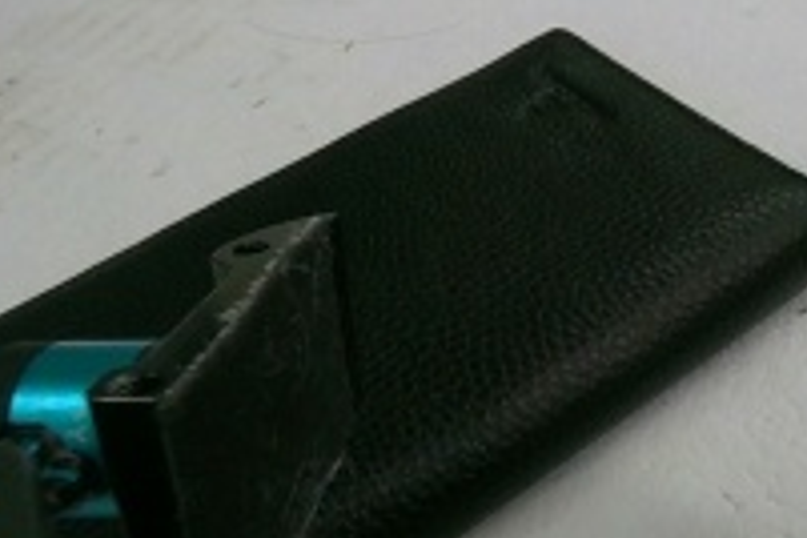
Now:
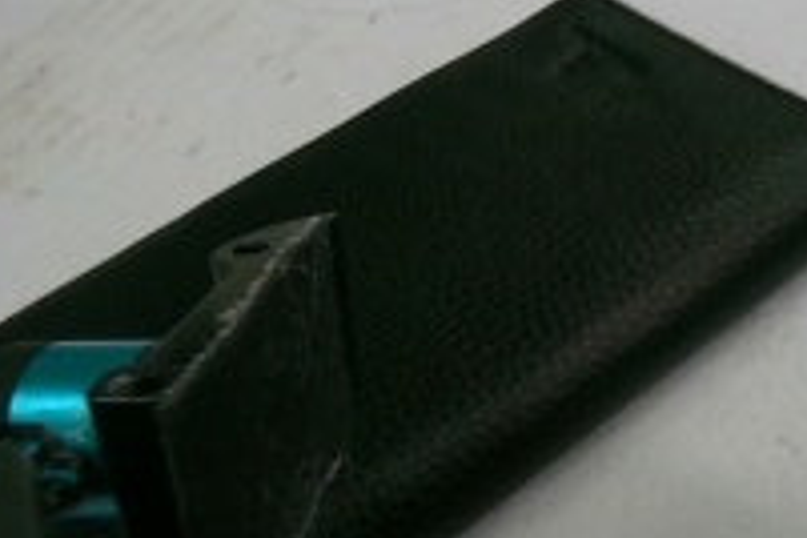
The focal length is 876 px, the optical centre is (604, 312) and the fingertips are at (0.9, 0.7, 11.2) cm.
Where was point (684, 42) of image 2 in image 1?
[653, 89]
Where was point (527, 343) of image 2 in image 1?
[477, 390]
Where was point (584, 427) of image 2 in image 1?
[537, 471]
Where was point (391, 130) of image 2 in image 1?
[358, 162]
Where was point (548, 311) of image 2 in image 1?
[499, 358]
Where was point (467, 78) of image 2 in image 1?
[437, 114]
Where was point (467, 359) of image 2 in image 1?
[416, 404]
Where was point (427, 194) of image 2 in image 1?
[388, 232]
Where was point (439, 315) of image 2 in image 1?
[391, 357]
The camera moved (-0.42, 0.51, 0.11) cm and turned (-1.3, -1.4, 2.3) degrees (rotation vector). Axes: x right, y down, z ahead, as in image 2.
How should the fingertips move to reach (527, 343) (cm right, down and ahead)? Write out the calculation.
Match in image 1: (477, 390)
Lens distortion: small
Corrected for the turn = (477, 390) rotated by (1.3, 1.4, -2.3) degrees = (502, 374)
Parallax in y = 374 - 343 = 31 px
Pixels from centre = 374 - 312 = 62 px
Depth = (focal length * move down - pixels from centre * move ahead) / parallax = (876 * 0.51 - 62 * 0.11) / 31 = (446.76 - 6.82) / 31 = 439.94 / 31 = 14.2 cm
Right of the camera = (x - centre x) * depth / focal length = (527 - 604) * 14.2 / 876 = -1.2 cm
Down from the camera = (y - centre y) * depth / focal length = (343 - 312) * 14.2 / 876 = 0.5 cm
From the fingertips = (right, down, depth) - fingertips = (-1.2, 0.5, 14.2) - (0.9, 0.7, 11.2) = (-2.1, -0.2, 3.0) cm
Between the fingers? no
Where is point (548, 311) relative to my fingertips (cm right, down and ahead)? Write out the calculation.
Match in image 1: (499, 358)
Lens distortion: small
Corrected for the turn = (499, 358) rotated by (1.3, 1.4, -2.3) degrees = (522, 342)
Parallax in y = 342 - 311 = 31 px
Pixels from centre = 342 - 312 = 30 px
Depth = (focal length * move down - pixels from centre * move ahead) / parallax = (876 * 0.51 - 30 * 0.11) / 31 = (446.76 - 3.3) / 31 = 443.46 / 31 = 14.3 cm
Right of the camera = (x - centre x) * depth / focal length = (548 - 604) * 14.3 / 876 = -0.9 cm
Down from the camera = (y - centre y) * depth / focal length = (311 - 312) * 14.3 / 876 = 0.0 cm
From the fingertips = (right, down, depth) - fingertips = (-0.9, 0.0, 14.3) - (0.9, 0.7, 11.2) = (-1.8, -0.7, 3.1) cm
Between the fingers? no
